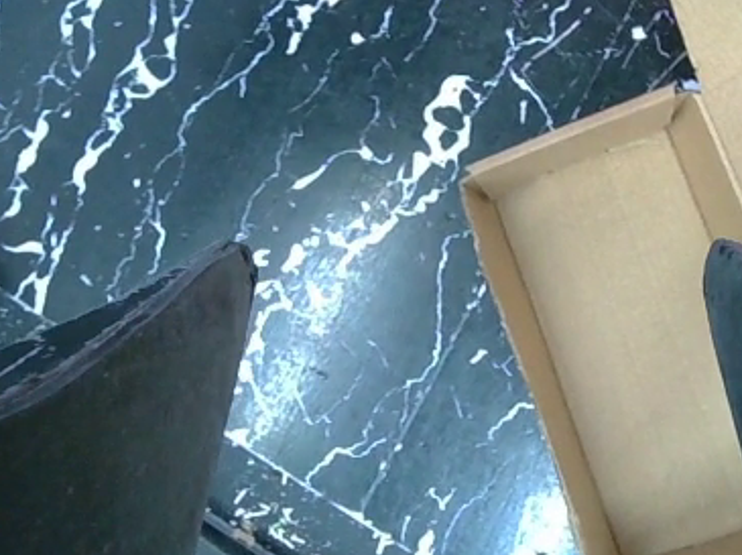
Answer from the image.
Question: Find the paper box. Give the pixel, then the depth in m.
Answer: (594, 338), 0.352 m

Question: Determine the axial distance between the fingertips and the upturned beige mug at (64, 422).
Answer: I can't find the upturned beige mug in this picture.

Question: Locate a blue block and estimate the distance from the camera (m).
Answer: The camera can't see the blue block from here.

